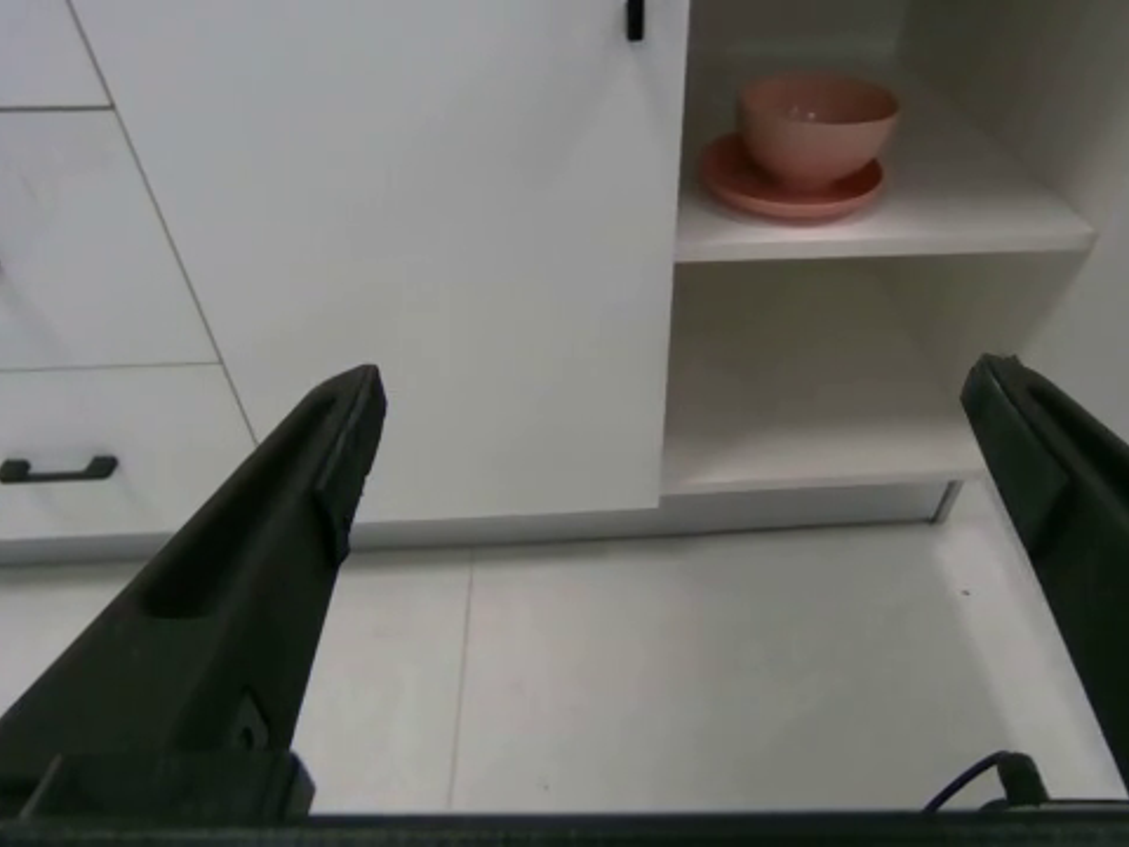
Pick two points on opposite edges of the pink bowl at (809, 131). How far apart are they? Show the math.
Real span ≈ 12.3 cm
Edges: (742, 131), (890, 131)
Apparent span = 890 - 742 = 148 px
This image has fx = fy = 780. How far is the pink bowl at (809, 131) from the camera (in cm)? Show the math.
Distance from the camera = focal length * real span / apparent span = 780 * 12.3 / 148 = 64.8 cm
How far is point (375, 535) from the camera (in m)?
0.85
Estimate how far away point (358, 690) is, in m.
0.76
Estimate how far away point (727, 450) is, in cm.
85.5
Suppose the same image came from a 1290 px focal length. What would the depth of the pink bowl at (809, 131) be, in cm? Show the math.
Distance from the camera = focal length * real span / apparent span = 1290 * 12.3 / 148 = 107.2 cm
